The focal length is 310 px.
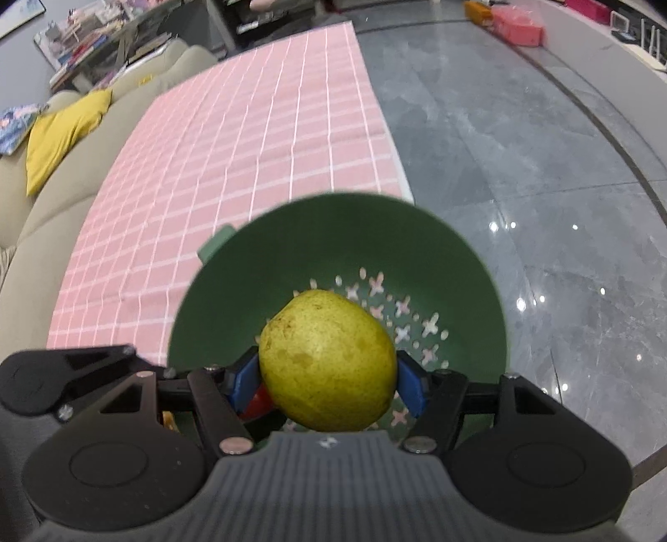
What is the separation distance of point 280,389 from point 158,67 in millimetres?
1470

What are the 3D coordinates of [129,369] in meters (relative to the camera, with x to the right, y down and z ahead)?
(-0.104, 0.050, 0.129)

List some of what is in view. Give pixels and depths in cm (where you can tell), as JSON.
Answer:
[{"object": "pink checked cloth", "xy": [233, 145], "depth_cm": 42.1}, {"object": "beige sofa", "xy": [49, 199]}, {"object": "yellow-green pear", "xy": [328, 361], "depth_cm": 10.4}, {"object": "tomato", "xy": [259, 403]}]

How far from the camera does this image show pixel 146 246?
366 mm

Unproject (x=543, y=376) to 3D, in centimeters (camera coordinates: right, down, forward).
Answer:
(43.4, 21.3, 51.0)

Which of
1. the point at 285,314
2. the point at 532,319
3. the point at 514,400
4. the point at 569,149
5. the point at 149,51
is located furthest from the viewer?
the point at 149,51

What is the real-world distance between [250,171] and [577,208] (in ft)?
2.708

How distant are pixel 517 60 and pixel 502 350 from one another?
64.65 inches

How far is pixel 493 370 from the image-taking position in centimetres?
13.2

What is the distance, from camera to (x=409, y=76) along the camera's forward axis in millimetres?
1145

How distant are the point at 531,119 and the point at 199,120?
1048 millimetres

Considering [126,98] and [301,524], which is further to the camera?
[126,98]

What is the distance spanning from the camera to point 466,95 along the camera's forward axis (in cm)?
98.9

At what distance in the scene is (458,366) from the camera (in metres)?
0.180

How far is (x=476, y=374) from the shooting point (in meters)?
0.149

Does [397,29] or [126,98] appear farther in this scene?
[397,29]

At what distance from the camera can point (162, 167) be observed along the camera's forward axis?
461 millimetres

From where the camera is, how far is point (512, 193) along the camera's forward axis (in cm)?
73.4
